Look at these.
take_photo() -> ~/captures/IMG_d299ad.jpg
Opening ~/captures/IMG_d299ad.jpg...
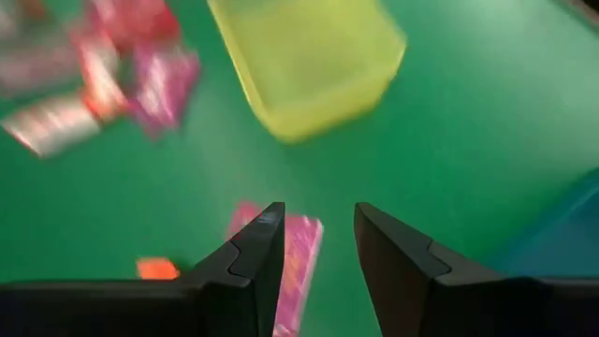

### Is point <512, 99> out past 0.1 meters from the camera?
Yep

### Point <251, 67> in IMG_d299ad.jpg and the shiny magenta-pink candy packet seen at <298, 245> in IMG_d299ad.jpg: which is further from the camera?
Point <251, 67> in IMG_d299ad.jpg

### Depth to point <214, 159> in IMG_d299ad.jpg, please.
0.273 meters

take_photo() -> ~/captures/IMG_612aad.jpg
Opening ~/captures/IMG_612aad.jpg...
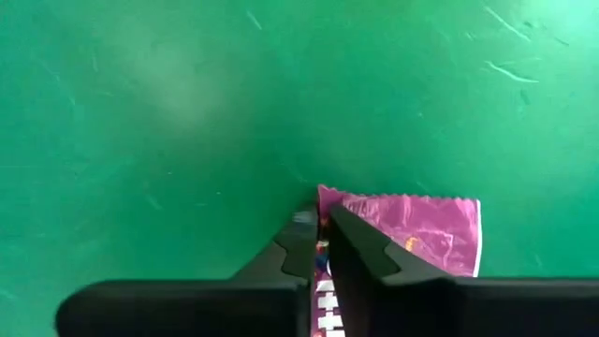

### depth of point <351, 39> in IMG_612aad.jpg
0.091 meters

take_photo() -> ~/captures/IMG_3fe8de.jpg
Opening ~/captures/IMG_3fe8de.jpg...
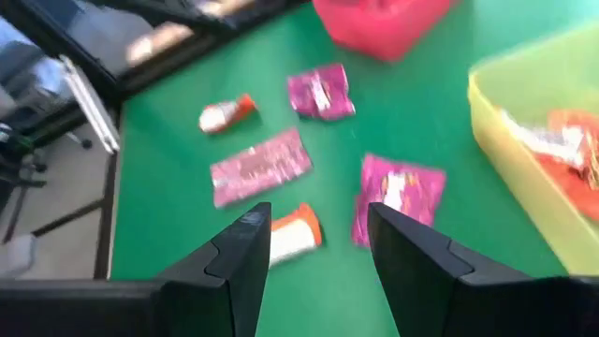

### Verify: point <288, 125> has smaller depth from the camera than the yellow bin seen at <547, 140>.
Nope

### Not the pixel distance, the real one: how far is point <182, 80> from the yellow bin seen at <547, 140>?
0.481 meters

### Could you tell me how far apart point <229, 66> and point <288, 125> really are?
0.177 meters

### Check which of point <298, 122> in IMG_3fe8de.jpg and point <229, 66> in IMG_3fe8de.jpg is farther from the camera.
Point <229, 66> in IMG_3fe8de.jpg

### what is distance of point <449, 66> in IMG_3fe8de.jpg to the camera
0.321 meters

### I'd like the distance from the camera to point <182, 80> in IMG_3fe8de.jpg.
0.497 meters

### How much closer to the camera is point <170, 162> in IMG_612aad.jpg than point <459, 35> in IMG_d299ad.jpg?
0.205 meters

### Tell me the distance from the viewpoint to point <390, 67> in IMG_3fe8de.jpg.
0.349 meters

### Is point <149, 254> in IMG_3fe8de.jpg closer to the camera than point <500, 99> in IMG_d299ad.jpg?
Nope

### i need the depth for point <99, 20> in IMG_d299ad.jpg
0.335 meters

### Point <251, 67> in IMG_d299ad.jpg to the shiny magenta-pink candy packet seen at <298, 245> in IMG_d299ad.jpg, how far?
0.176 meters

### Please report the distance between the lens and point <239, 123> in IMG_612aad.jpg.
0.089 meters

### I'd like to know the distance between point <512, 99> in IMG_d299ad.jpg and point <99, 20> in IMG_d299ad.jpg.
0.429 meters

